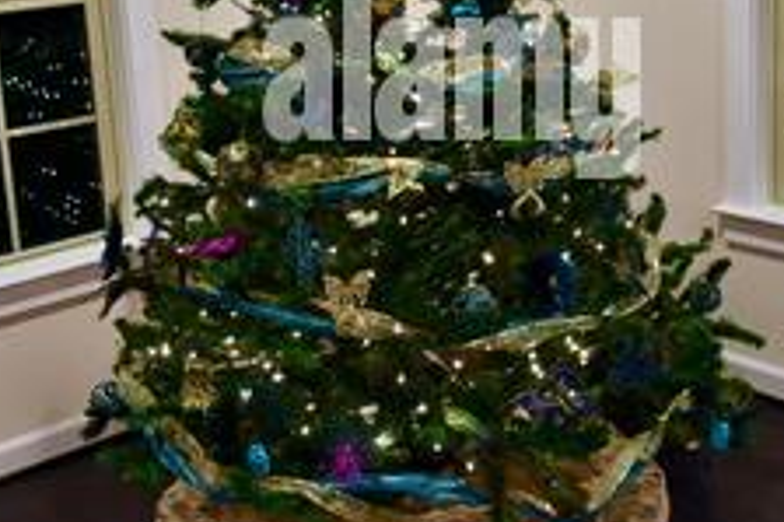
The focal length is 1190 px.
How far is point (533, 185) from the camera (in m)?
2.333
